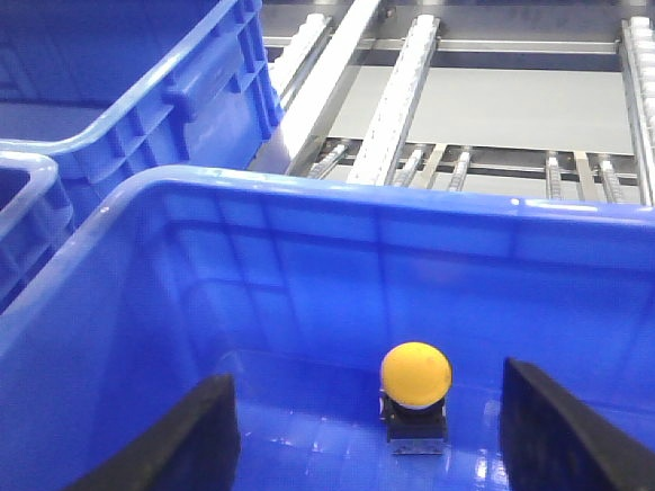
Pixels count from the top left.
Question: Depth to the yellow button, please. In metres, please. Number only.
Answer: 0.292

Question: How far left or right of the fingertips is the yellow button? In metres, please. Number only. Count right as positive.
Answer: +0.029

